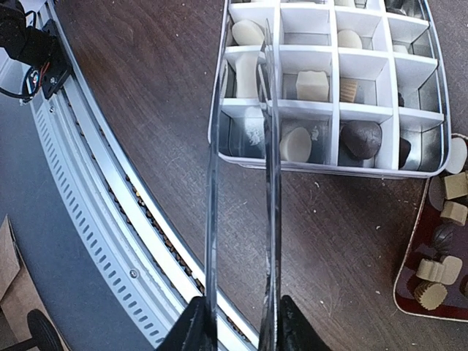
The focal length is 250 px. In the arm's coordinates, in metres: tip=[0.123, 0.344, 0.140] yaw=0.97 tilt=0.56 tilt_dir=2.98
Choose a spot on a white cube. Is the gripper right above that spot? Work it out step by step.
White cube: at (312, 87)
Going straight down, the gripper lands at: (278, 245)
Error right in the image ≈ 0.036 m
Error up in the image ≈ 0.131 m
Image right, in the arm's axes = (cos(yaw), sin(yaw)) = (cos(0.97), sin(0.97)) = (0.565, 0.825)
Image up, in the arm's axes = (-sin(yaw), cos(yaw)) = (-0.825, 0.565)
Move = error right × image right + error up × image up = 0.036 × (0.565, 0.825) + 0.131 × (-0.825, 0.565) = (-0.088, 0.104) m
New position = tip + move = (0.123, 0.344) + (-0.088, 0.104) = (0.035, 0.448) m
Distance to move = √((-0.088)² + 0.104²) = 0.136 m
Lined up (within 0.02 m)? 0.136 ≥ 0.02, so no
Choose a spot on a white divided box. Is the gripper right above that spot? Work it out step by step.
White divided box: at (397, 67)
Going straight down, the gripper lands at: (278, 245)
Error right in the image ≈ 0.111 m
Error up in the image ≈ 0.144 m
Image right, in the arm's axes = (cos(yaw), sin(yaw)) = (cos(0.97), sin(0.97)) = (0.565, 0.825)
Image up, in the arm's axes = (-sin(yaw), cos(yaw)) = (-0.825, 0.565)
Move = error right × image right + error up × image up = 0.111 × (0.565, 0.825) + 0.144 × (-0.825, 0.565) = (-0.056, 0.173) m
New position = tip + move = (0.123, 0.344) + (-0.056, 0.173) = (0.067, 0.517) m
Distance to move = √((-0.056)² + 0.173²) = 0.182 m
Lined up (within 0.02 m)? 0.182 ≥ 0.02, so no
